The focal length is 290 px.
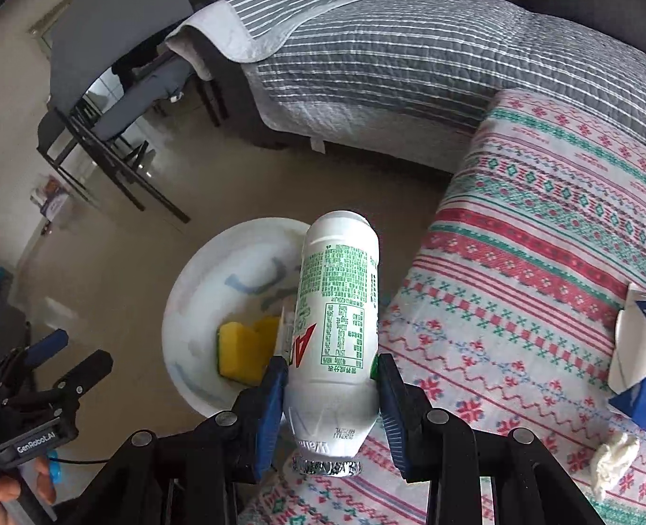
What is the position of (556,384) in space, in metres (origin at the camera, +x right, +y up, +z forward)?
(0.138, -0.068, 0.119)

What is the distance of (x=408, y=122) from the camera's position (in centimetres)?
45.7

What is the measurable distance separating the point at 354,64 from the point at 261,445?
52.4 centimetres

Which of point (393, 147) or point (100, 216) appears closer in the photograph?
point (393, 147)

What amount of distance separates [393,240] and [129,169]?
73.8 cm

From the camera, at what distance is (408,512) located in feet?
0.360

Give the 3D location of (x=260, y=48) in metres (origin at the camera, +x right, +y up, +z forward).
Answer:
(-0.137, 0.464, 0.494)

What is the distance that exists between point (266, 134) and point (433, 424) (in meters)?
0.881

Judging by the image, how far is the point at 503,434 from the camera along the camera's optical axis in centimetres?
11.8

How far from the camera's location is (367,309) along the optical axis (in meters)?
0.112

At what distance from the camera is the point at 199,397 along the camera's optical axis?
207 millimetres

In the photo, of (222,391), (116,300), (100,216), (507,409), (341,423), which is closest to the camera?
(341,423)

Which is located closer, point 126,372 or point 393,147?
point 393,147

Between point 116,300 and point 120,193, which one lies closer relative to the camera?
point 116,300

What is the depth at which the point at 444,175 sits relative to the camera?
0.529 meters

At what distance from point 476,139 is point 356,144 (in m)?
0.365

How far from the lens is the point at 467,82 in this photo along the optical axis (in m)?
0.314

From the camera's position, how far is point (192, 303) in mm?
276

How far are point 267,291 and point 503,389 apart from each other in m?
0.295

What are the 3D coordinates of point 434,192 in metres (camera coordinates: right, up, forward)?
(0.249, 0.164, 0.616)

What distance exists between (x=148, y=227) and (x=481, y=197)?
3.490 feet

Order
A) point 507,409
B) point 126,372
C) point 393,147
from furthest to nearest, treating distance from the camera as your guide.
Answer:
1. point 126,372
2. point 393,147
3. point 507,409

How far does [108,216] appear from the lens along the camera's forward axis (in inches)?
45.73
